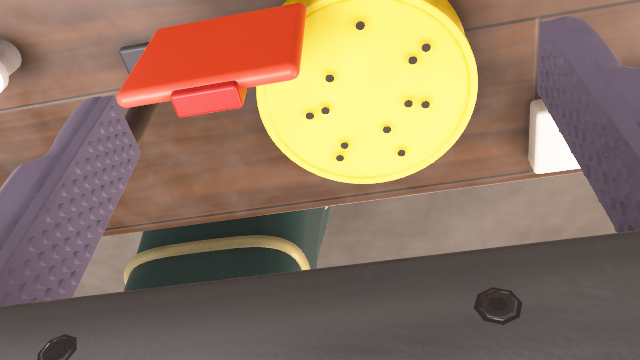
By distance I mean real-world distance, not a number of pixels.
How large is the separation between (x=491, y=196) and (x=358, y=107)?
113.9 centimetres

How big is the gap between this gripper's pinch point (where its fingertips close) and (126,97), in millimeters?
178

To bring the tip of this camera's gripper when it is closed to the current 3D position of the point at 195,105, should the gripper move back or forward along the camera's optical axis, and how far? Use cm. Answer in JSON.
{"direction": "forward", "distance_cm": 14.0}

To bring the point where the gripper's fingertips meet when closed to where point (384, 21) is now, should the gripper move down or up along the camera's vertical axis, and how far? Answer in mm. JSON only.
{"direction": "up", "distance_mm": 78}

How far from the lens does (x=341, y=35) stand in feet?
1.21

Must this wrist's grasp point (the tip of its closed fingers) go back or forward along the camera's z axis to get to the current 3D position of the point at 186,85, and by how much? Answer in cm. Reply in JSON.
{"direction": "forward", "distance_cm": 14.0}

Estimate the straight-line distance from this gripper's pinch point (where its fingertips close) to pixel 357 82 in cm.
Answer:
24.3

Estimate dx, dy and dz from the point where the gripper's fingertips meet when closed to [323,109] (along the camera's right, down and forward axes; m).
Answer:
(0.002, -0.027, 0.248)

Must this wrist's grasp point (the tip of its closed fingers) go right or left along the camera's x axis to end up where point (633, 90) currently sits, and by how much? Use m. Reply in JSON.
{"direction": "right", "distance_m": 0.058}

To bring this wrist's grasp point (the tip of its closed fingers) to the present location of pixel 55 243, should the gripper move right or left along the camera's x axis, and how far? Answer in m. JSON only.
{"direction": "left", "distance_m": 0.056}

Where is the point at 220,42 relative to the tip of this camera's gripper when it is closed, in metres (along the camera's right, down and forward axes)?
(-0.058, -0.055, 0.172)

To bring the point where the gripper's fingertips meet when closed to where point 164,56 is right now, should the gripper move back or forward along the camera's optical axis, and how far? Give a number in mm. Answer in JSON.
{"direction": "forward", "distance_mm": 172}

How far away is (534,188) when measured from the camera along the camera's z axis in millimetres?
1437

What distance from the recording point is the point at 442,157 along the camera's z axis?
0.48 m

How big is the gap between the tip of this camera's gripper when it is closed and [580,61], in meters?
0.06

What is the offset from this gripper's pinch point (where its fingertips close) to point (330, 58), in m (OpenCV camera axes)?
(0.006, -0.058, 0.227)

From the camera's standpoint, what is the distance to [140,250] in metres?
0.86

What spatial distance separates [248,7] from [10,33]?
0.592ft

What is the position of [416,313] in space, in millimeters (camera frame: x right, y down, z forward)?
(10, 14, 60)

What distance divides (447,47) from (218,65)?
15.8 centimetres
